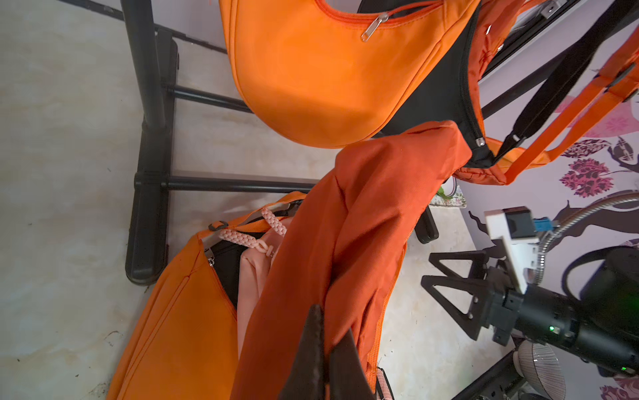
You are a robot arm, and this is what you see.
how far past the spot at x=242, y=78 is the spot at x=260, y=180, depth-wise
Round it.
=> 7 inches.
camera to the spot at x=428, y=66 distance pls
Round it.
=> 10 inches.
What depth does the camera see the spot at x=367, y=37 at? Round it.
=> 10 inches.
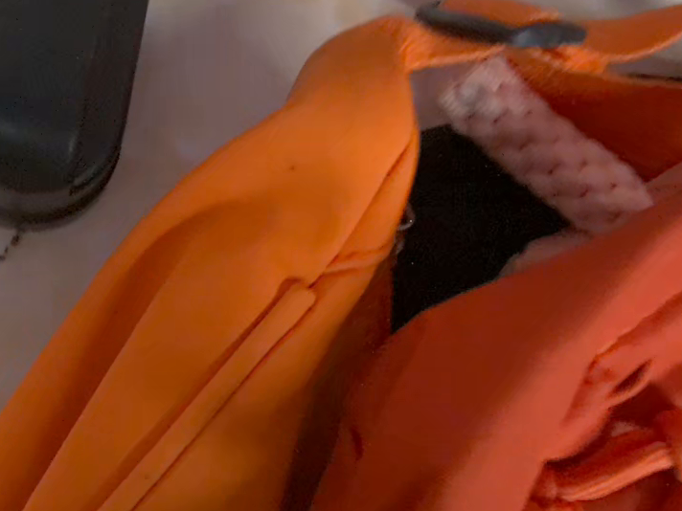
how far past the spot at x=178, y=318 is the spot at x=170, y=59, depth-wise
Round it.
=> 2 inches.
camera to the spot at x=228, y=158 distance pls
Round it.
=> 4 inches.
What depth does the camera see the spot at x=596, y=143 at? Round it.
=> 7 inches.
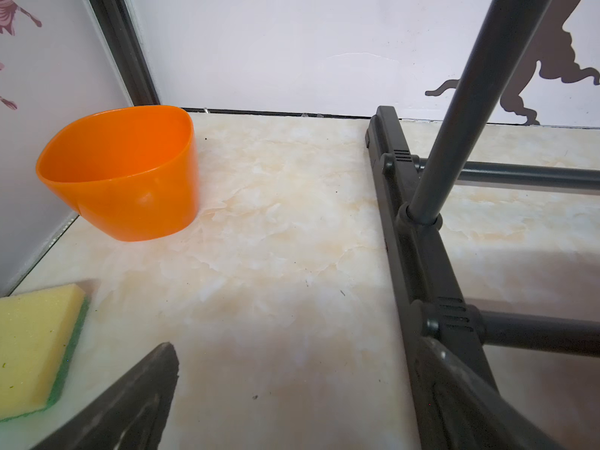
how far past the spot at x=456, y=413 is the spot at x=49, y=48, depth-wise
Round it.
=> 7 inches.
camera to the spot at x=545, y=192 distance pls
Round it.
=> 11 inches.
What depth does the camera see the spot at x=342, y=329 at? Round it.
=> 7 inches.
